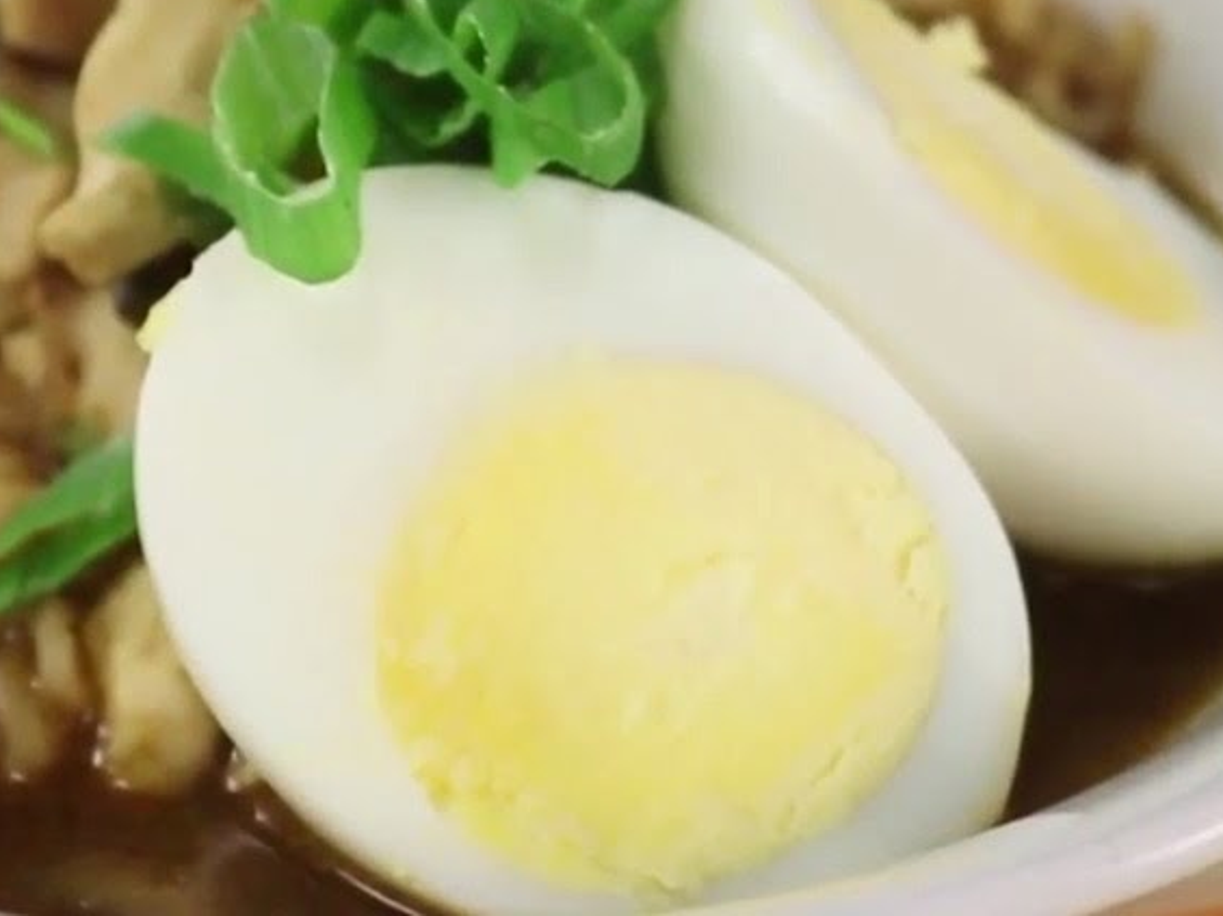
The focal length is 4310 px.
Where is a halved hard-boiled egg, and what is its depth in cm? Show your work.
Position in the image: (579, 559)
Endpoints: (154, 375), (1018, 741)
Size in pixels = √((1018 − 154)² + (741 − 375)²) = 938 px
Physical size ≈ 5.1 cm
Depth = focal length × physical size ÷ size in pixels = 4310 × 5.1 ÷ 938 = 23.4 cm
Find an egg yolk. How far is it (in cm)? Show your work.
Position in the image: (654, 622)
Endpoints: (384, 696), (938, 551)
Size in pixels = √((938 − 384)² + (696 − 551)²) = 573 px
Physical size ≈ 3.0 cm
Depth = focal length × physical size ÷ size in pixels = 4310 × 3.0 ÷ 573 = 22.6 cm
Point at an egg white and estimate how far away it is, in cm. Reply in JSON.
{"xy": [990, 310], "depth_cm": 24.7}
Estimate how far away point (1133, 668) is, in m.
0.252
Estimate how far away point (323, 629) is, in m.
0.232
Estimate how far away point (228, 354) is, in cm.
23.7
